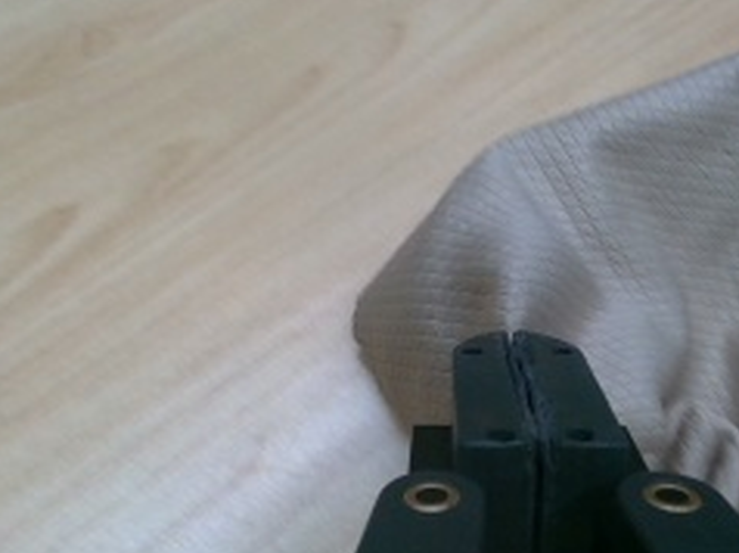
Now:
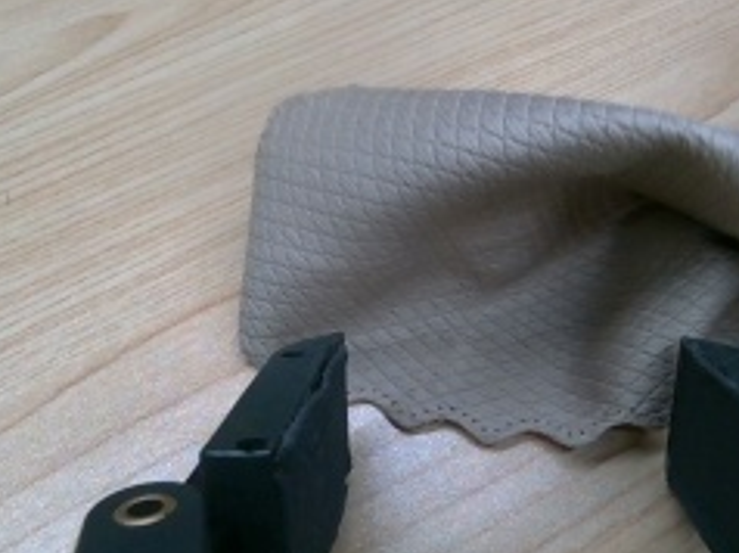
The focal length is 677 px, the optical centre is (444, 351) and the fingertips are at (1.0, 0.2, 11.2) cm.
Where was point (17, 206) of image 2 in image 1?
[12, 427]
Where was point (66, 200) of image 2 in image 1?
[55, 415]
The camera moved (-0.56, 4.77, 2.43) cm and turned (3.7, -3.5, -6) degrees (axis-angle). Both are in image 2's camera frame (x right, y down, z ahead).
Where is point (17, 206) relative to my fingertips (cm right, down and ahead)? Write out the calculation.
Same point in image 1: (12, 427)
Lens distortion: small
Corrected for the turn = (12, 427) rotated by (-3.7, 3.5, 6) degrees = (58, 426)
Shift in y = 426 - 206 = 220 px
Pixels from centre = 426 - 351 = 75 px
Depth = (focal length * move down - pixels from centre * move ahead) / shift = (677 * 4.77 - 75 * 2.43) / 220 = (3229.29 - 182.25) / 220 = 3047.04 / 220 = 13.9 cm
Right of the camera = (x - centre x) * depth / focal length = (17 - 444) * 13.9 / 677 = -8.8 cm
Down from the camera = (y - centre y) * depth / focal length = (206 - 351) * 13.9 / 677 = -3.0 cm
Offset = (right, down, depth) - fingertips = (-8.8, -3.0, 13.9) - (1.0, 0.2, 11.2) = (-9.8, -3.2, 2.7) cm
If I closed now, would that point be between the fingertips? no
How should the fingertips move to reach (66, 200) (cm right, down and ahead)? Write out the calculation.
Same point in image 1: (55, 415)
Lens distortion: small
Corrected for the turn = (55, 415) rotated by (-3.7, 3.5, 6) degrees = (99, 419)
Shift in y = 419 - 200 = 219 px
Pixels from centre = 419 - 351 = 68 px
Depth = (focal length * move down - pixels from centre * move ahead) / shift = (677 * 4.77 - 68 * 2.43) / 219 = (3229.29 - 165.24) / 219 = 3064.05 / 219 = 14.0 cm
Right of the camera = (x - centre x) * depth / focal length = (66 - 444) * 14.0 / 677 = -7.8 cm
Down from the camera = (y - centre y) * depth / focal length = (200 - 351) * 14.0 / 677 = -3.1 cm
Offset = (right, down, depth) - fingertips = (-7.8, -3.1, 14.0) - (1.0, 0.2, 11.2) = (-8.8, -3.3, 2.8) cm
If I closed now, would that point be between the fingertips? no
